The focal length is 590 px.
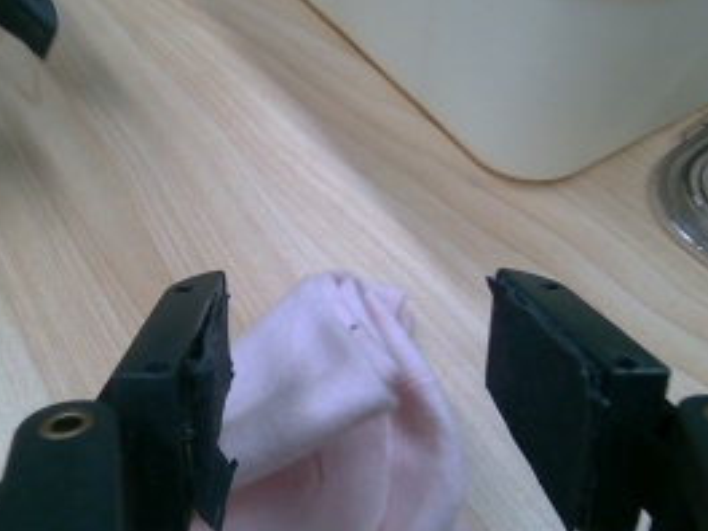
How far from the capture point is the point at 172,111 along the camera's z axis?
0.729 ft

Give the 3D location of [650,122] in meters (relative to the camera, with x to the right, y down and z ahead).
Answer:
(0.101, -0.049, 0.208)

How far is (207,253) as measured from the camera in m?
0.18

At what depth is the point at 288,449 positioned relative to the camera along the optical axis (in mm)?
106

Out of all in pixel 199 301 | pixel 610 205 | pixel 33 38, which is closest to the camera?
pixel 199 301

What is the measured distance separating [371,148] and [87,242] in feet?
0.34

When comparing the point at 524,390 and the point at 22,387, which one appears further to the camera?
the point at 22,387

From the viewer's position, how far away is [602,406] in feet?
0.24

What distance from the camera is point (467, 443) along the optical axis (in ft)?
0.51

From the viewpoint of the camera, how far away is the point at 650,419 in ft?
0.24

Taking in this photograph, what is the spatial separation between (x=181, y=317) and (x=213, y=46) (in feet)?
0.64

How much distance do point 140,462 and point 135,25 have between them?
0.774 ft

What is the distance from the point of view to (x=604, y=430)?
2.86 inches

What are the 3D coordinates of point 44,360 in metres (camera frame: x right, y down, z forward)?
(-0.089, 0.027, 0.161)

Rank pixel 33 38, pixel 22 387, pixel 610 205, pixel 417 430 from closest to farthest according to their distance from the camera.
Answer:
pixel 417 430 < pixel 22 387 < pixel 33 38 < pixel 610 205

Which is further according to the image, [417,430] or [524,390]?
[417,430]

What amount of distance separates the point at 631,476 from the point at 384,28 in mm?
184

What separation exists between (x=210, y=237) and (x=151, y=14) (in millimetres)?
132

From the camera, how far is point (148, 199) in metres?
0.20

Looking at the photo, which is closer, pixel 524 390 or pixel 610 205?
pixel 524 390

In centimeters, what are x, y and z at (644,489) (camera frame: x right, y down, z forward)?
(3.6, 2.8, 7.4)

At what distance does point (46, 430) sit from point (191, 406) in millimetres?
18

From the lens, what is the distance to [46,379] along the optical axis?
158mm
